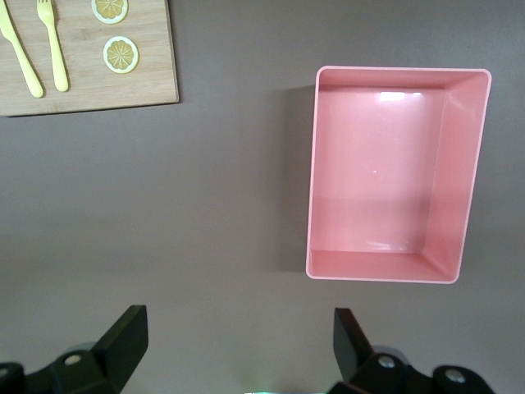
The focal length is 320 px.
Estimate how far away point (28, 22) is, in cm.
52.7
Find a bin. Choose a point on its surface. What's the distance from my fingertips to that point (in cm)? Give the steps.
Where the fingertips would meet: pixel (243, 314), depth ≈ 16.4 cm
Bin: pixel (385, 172), depth ≈ 55.7 cm
Ahead = object depth − fingertip depth = 55.7 − 16.4 = 39.3 cm
Right of the fingertips ≈ 22.3 cm
Down from the fingertips ≈ -10.5 cm
Distance = √(ahead² + right² + down²) = √(39.3² + 22.3² + (-10.5)²) = 46.4 cm
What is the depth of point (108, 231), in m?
0.607
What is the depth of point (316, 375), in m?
0.651
